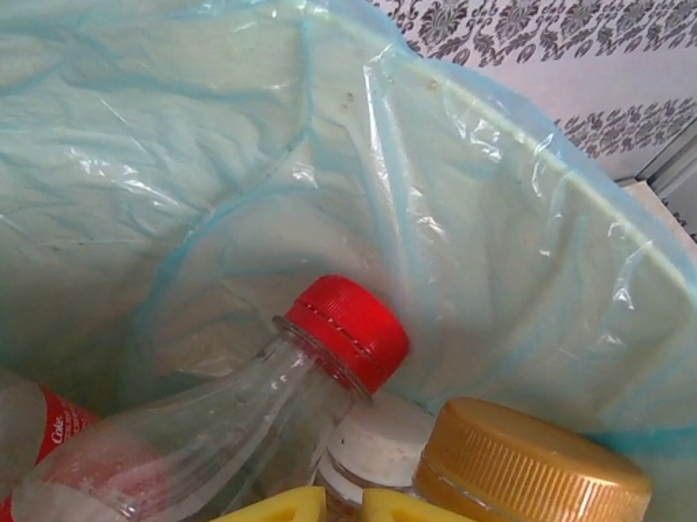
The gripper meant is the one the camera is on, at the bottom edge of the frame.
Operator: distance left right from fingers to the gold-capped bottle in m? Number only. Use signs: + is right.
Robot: 0.029
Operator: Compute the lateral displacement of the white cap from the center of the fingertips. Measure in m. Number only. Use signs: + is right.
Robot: 0.010
